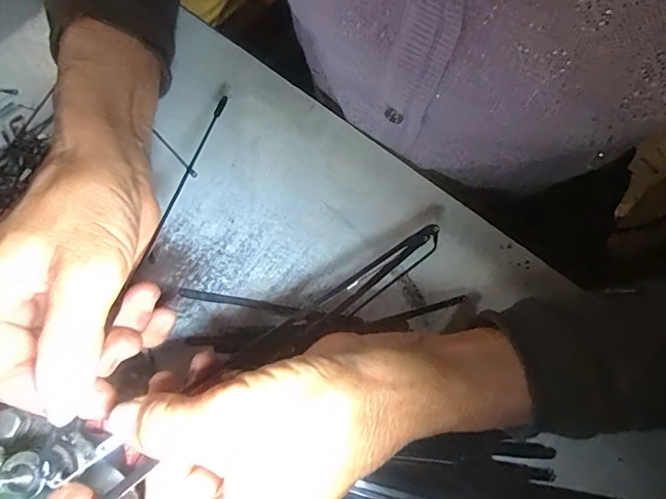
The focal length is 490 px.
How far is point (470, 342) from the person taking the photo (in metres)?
0.189

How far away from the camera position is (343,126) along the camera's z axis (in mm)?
304

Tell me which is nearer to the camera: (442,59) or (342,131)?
(442,59)

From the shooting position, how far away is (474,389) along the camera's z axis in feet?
0.566

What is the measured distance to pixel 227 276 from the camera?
27.8cm

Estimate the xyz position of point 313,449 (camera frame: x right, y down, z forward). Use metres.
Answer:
(-0.006, 0.064, 0.159)

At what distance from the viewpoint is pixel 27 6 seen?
1.157 feet

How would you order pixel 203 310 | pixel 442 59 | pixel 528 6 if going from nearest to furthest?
pixel 528 6, pixel 442 59, pixel 203 310

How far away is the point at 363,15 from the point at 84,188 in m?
0.139

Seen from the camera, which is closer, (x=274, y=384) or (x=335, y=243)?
(x=274, y=384)

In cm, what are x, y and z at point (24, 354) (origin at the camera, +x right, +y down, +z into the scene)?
(-11.9, 4.0, 19.5)

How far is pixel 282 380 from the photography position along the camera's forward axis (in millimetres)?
162

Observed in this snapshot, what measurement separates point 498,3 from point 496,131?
64 mm

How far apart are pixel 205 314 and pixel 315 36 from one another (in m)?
0.157

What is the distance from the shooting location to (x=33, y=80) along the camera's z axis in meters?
0.328

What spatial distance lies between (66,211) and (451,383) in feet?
0.513

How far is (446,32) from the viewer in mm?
207

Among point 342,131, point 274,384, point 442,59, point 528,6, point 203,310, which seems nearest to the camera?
point 274,384

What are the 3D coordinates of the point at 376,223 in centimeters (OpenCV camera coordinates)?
(2.6, -1.5, 28.5)

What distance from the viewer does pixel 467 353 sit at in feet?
0.604

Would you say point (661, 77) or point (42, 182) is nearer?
point (661, 77)

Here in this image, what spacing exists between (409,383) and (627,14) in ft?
0.472

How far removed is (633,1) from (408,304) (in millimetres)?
168
